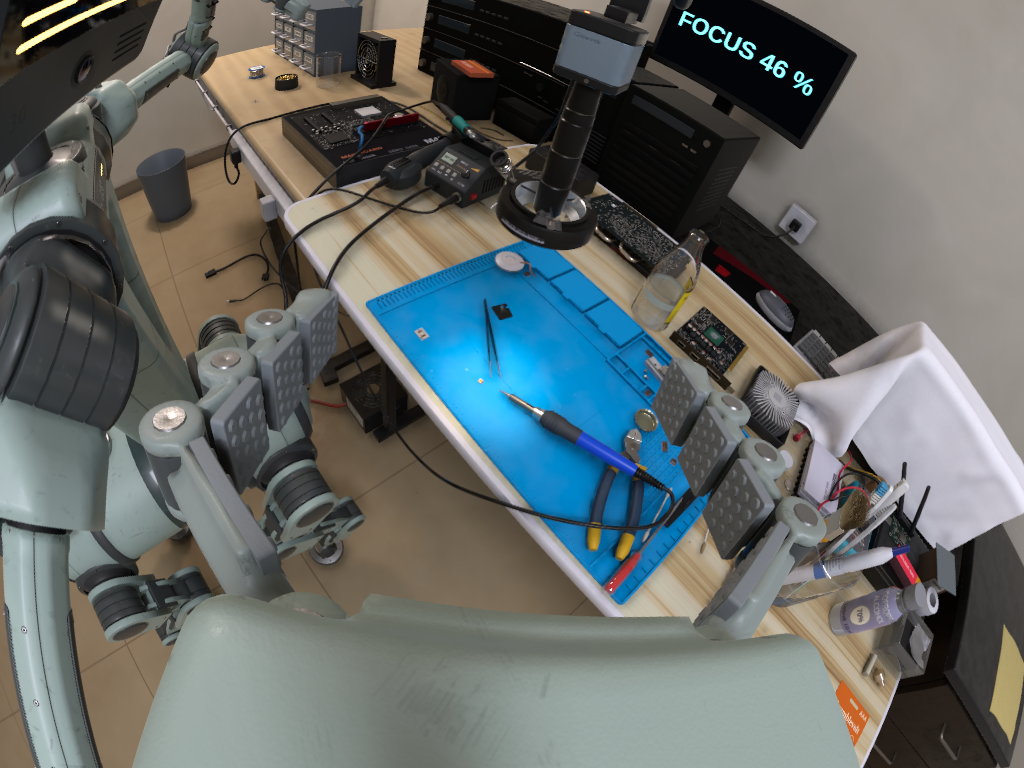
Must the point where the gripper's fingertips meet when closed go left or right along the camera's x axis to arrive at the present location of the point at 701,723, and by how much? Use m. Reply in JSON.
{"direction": "right", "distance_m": 0.022}

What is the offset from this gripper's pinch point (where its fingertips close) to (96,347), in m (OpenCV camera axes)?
(-0.236, -0.010, 0.024)

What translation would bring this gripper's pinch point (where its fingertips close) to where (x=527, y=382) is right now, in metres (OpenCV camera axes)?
(0.020, 0.009, 0.357)

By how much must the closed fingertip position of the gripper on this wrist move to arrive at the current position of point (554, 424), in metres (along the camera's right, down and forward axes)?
(0.046, 0.053, 0.310)

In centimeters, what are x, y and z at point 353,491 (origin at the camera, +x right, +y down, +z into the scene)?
(-42.8, 29.1, 112.1)

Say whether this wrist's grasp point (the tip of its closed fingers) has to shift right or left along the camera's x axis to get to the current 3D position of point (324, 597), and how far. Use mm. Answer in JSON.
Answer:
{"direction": "left", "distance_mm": 24}

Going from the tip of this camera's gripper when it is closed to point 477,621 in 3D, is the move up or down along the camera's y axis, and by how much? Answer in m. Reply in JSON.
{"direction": "down", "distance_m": 0.039}

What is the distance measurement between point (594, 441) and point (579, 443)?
0.052 feet

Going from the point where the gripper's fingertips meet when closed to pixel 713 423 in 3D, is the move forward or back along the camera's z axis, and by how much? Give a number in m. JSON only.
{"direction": "back", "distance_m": 0.030}

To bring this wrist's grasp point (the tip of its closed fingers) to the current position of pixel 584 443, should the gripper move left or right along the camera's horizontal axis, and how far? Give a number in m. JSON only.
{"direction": "right", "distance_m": 0.077}

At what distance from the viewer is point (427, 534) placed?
1104mm

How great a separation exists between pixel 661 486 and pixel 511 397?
18.6cm

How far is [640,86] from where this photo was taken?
0.731 metres

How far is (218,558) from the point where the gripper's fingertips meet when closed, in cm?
11.0

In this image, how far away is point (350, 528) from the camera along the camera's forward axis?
882mm

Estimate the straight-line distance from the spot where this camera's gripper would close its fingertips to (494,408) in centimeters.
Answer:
33.0

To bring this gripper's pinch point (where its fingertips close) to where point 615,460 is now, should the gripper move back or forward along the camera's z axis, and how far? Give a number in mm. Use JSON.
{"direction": "forward", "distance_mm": 294}

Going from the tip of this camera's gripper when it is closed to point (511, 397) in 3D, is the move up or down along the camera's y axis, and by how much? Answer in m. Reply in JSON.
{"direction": "down", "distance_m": 0.026}

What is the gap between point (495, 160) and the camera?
24.54 inches
